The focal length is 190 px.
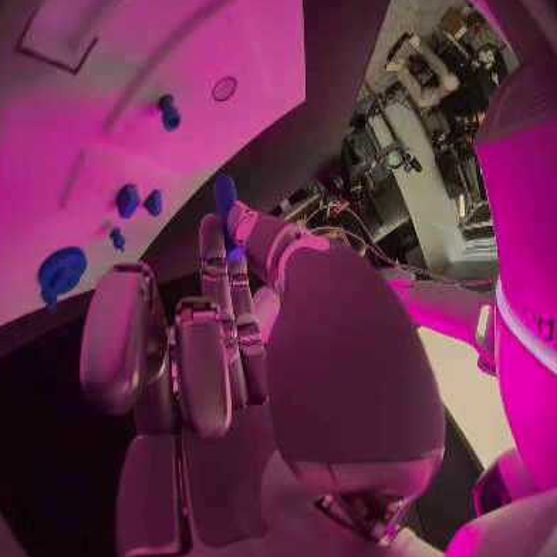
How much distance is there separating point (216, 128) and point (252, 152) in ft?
0.32

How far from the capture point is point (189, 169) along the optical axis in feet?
0.66

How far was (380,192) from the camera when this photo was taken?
118.0 cm

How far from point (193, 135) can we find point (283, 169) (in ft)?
0.86

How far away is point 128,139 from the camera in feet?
0.35

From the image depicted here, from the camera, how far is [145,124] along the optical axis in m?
0.11

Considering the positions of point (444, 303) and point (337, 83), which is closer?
point (337, 83)

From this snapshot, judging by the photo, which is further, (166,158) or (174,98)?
(166,158)

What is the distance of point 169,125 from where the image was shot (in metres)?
0.11

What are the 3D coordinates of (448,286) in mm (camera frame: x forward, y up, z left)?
(329, -9, -380)

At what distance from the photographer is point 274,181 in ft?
1.38

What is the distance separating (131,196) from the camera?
5.58 inches

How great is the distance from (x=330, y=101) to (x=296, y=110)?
7.2 centimetres

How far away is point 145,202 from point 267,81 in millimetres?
165

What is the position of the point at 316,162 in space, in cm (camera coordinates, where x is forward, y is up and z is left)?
(47.0, 24.7, -9.9)

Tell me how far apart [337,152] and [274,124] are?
1.089ft

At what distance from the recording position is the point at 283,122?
0.24m

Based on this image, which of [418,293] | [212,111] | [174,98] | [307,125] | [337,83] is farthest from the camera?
[418,293]

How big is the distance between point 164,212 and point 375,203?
1246mm

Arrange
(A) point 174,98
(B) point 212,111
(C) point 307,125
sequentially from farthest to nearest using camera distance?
(C) point 307,125 > (B) point 212,111 > (A) point 174,98

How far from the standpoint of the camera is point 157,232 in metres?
0.27

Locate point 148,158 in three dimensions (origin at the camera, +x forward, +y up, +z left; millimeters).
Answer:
(139, 89, 118)

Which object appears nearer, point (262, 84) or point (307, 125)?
point (262, 84)
